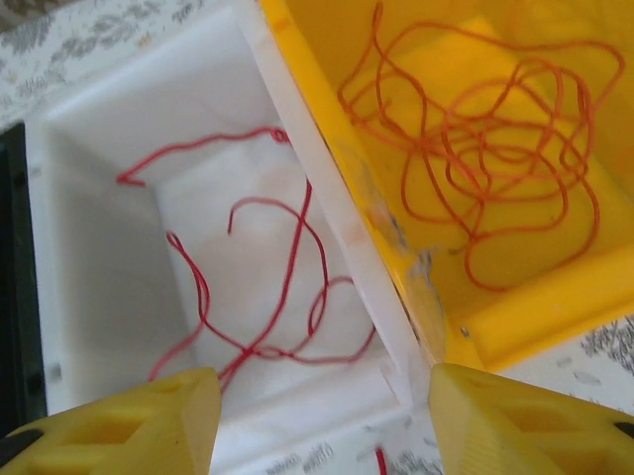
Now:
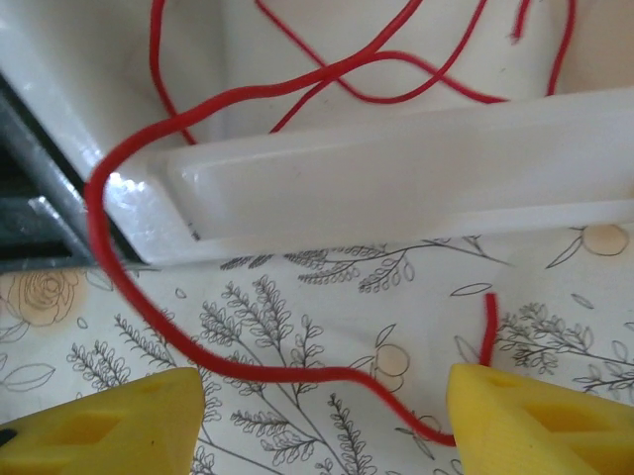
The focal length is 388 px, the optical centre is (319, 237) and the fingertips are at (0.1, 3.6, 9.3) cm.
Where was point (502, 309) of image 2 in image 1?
[389, 459]
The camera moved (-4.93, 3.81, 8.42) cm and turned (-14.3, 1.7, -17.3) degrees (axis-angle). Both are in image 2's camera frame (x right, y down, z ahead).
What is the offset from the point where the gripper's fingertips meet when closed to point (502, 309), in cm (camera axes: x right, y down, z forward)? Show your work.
In image 1: (389, 459)
Lens distortion: small
With the camera's turn undone = (389, 459) rotated by (14.3, -1.7, 17.3) degrees = (322, 353)
Parallax in x = 322 − 502 = -180 px
Pixels from centre = 322 − 319 = 3 px
Depth = (focal length × move right − pixels from centre × move ahead) / parallax = (388 × (-4.93) − 3 × 8.42) / (-180) = (-1912.84 − 25.26) / (-180) = -1938.1 / (-180) = 10.8 cm
Right of the camera = (x − centre x) × depth / focal length = (502 − 319) × 10.8 / 388 = 5.1 cm
Down from the camera = (y − centre y) × depth / focal length = (309 − 237) × 10.8 / 388 = 2.0 cm
Offset = (right, down, depth) − fingertips = (5.1, 2.0, 10.8) − (0.1, 3.6, 9.3) = (5.0, -1.6, 1.5) cm
Would the fingertips close on that exact spot? no
